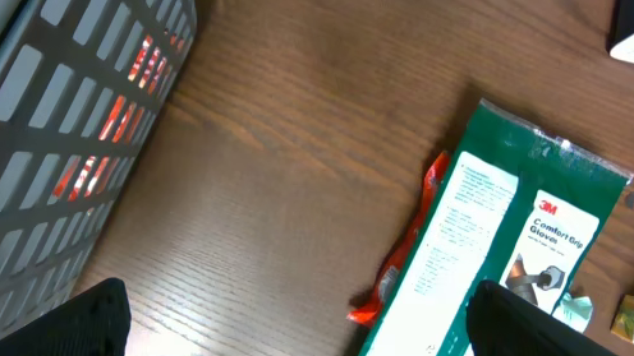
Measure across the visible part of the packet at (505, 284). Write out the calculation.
True size ~ 12.5 cm
Endpoints: (417, 242), (554, 307)
Apparent size = sqrt((554 - 417)**2 + (307 - 242)**2) = 152 px
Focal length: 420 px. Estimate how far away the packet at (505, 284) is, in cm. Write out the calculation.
Distance = focal length * true size / apparent size = 420 * 12.5 / 152 = 34.5 cm
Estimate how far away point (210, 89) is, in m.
0.371
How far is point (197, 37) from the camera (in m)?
0.373
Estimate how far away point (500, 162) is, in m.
0.331
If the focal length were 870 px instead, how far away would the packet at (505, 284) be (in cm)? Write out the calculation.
Distance = focal length * true size / apparent size = 870 * 12.5 / 152 = 71.5 cm
